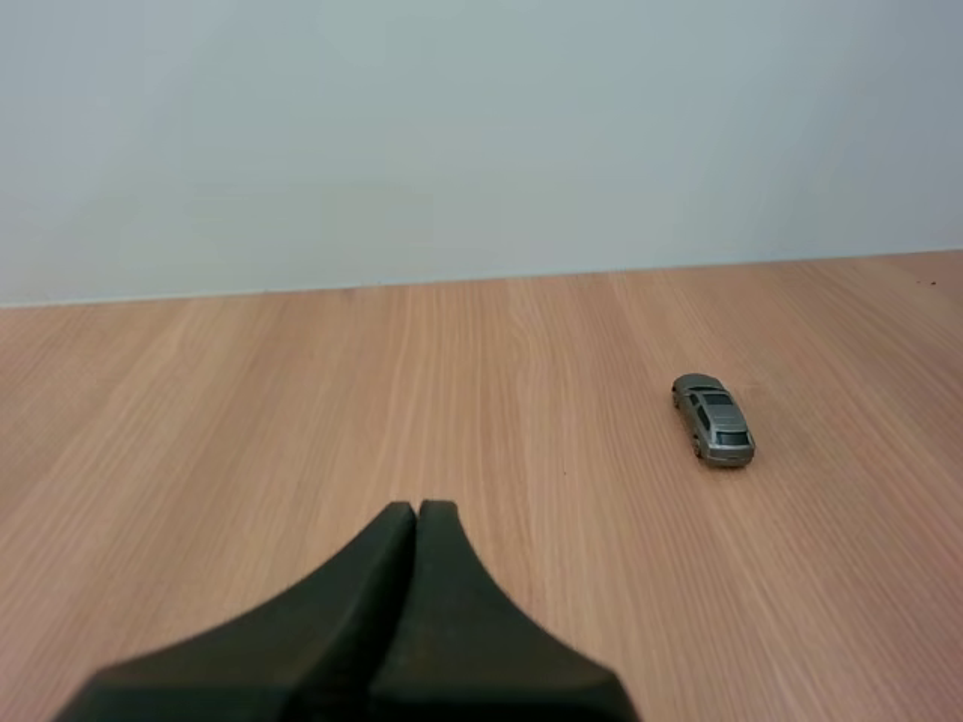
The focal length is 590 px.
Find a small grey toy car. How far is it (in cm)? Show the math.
Location: (710, 420)
Opposite edges: (690, 430), (740, 409)
Size in the image = √((740 - 690)² + (430 - 409)²) = 54 px
Actual size ≈ 2.8 cm
Distance from the camera = focal length × actual size / size in the image = 590 × 2.8 / 54 = 30.6 cm
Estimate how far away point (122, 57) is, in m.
0.381
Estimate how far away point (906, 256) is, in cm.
48.6
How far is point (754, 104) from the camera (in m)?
0.414
